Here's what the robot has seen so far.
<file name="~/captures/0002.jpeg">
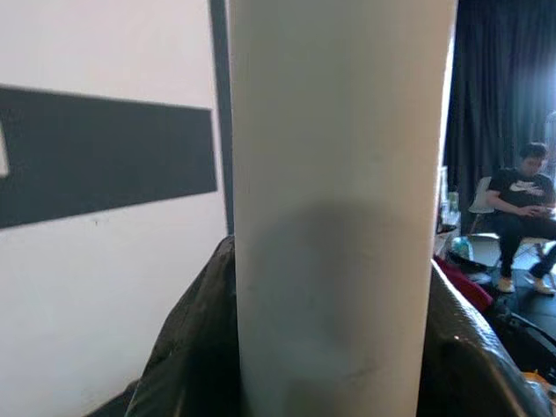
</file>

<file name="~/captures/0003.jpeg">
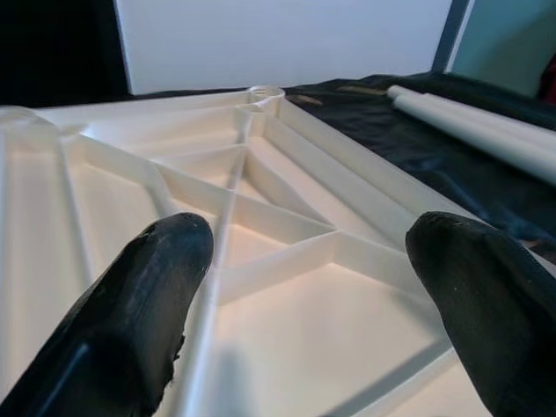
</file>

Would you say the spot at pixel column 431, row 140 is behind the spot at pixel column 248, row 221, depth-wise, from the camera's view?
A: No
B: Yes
B

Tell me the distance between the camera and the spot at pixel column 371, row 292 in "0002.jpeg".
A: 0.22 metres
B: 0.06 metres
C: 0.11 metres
B

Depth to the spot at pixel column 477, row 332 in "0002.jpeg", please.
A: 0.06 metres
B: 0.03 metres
A

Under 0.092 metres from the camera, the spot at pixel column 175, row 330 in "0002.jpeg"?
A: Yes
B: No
A

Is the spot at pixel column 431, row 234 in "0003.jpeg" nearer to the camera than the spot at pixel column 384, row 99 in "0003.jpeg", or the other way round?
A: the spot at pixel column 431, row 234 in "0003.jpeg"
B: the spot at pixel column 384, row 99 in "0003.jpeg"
A

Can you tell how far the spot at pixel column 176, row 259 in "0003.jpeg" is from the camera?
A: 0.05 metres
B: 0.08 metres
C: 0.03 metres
B

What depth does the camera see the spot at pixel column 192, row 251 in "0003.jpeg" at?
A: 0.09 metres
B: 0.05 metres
A

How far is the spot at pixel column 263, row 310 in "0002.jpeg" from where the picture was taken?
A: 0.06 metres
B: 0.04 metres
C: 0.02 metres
A

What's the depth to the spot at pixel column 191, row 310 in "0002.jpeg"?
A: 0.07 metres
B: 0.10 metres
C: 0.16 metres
A

